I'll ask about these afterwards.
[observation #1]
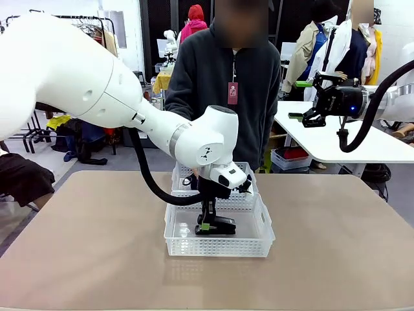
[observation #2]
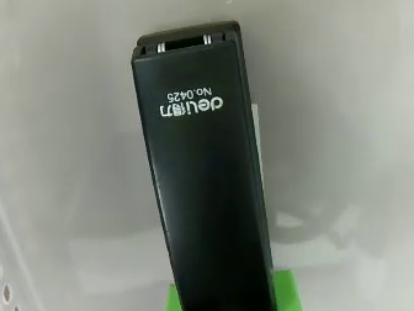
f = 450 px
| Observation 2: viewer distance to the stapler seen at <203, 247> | 11.8 cm |
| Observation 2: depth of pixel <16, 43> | 14.1 cm |
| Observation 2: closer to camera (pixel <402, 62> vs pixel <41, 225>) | Pixel <402, 62> |
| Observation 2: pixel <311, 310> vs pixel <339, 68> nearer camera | Pixel <339, 68> |
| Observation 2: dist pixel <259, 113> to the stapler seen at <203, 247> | 5.5 cm |
